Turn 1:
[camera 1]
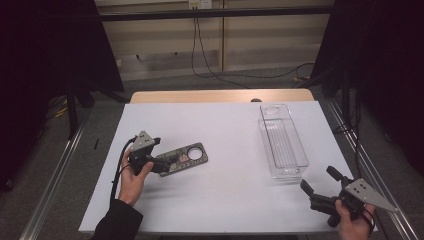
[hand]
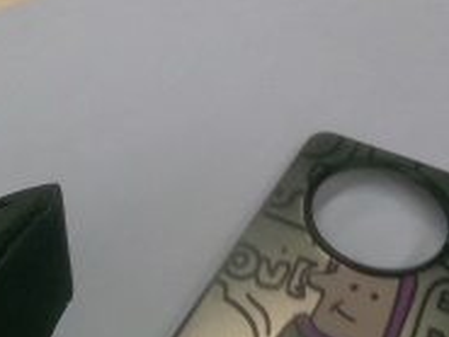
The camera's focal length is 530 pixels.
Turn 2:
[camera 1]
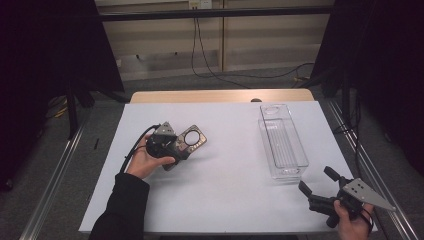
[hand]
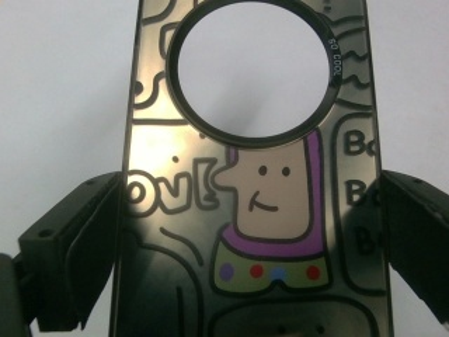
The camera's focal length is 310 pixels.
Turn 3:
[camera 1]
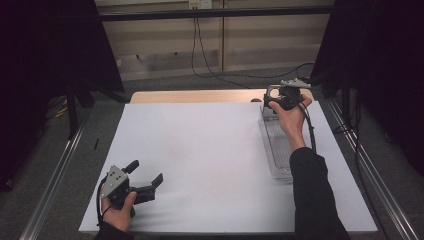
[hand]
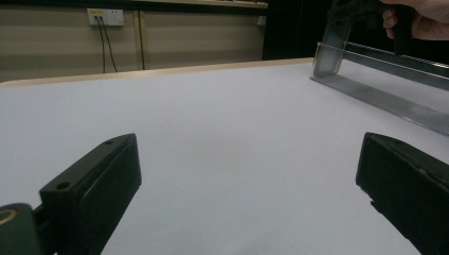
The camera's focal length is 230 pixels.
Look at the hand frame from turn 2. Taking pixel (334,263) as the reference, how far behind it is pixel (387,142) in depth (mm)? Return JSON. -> {"estimate_mm": 89}
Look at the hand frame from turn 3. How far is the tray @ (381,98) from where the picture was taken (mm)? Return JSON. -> {"estimate_mm": 421}
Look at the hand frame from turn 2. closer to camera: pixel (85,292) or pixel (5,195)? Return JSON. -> {"estimate": "pixel (85,292)"}
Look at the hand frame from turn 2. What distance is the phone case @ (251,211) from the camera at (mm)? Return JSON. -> {"estimate_mm": 80}
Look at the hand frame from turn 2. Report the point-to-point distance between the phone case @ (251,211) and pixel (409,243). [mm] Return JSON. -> {"estimate_mm": 39}
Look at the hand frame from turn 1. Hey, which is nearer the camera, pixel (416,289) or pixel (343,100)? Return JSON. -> {"estimate": "pixel (416,289)"}
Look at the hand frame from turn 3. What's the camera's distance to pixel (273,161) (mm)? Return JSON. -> {"estimate_mm": 239}
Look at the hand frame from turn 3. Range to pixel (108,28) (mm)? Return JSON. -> {"estimate_mm": 1267}
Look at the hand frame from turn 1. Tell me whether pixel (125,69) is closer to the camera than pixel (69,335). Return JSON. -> {"estimate": false}
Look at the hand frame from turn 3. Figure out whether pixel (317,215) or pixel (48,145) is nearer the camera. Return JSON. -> {"estimate": "pixel (317,215)"}
